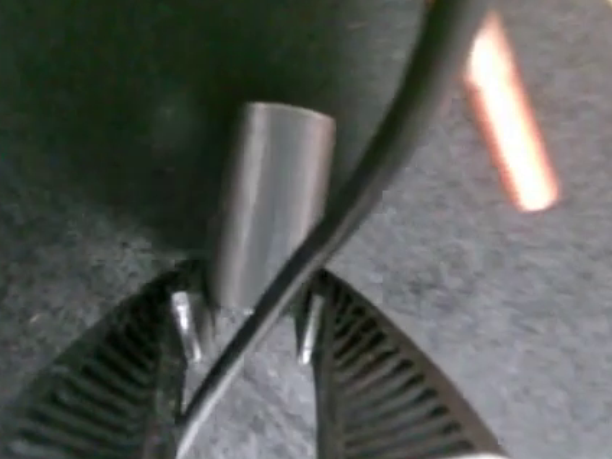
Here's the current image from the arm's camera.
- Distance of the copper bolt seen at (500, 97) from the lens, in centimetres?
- I'd estimate 11.6 cm.
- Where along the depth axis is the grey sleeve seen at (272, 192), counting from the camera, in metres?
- Maybe 0.111 m.
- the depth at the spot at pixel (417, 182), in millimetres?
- 125 mm.
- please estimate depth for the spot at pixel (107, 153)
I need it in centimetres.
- Depth: 11.9 cm.
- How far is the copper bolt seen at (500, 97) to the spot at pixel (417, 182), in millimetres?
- About 21 mm.
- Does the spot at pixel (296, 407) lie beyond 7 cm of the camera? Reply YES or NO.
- YES
